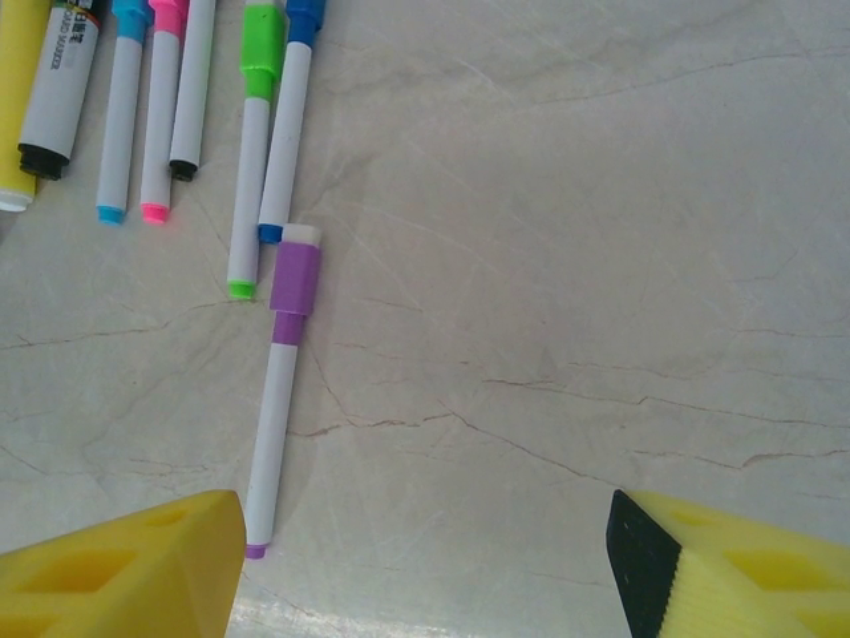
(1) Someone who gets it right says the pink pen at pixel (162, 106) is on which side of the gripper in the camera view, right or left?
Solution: left
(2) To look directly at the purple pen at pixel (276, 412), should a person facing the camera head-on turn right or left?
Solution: right
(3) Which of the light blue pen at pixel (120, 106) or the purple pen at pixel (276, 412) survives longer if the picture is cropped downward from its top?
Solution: the purple pen
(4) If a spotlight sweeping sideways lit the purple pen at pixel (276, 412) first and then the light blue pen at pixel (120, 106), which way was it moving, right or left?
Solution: left
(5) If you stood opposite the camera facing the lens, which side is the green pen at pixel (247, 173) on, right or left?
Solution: right
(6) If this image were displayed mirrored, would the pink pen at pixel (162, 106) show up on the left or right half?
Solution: right
